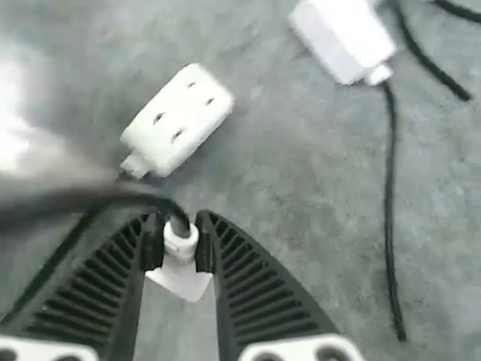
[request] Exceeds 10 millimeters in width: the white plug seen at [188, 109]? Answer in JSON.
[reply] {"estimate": true}
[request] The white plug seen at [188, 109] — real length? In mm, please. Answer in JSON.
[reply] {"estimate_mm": 62}
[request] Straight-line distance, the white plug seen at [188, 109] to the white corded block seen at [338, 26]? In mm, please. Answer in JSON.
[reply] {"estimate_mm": 83}
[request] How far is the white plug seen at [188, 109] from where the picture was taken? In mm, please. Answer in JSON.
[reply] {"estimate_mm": 191}
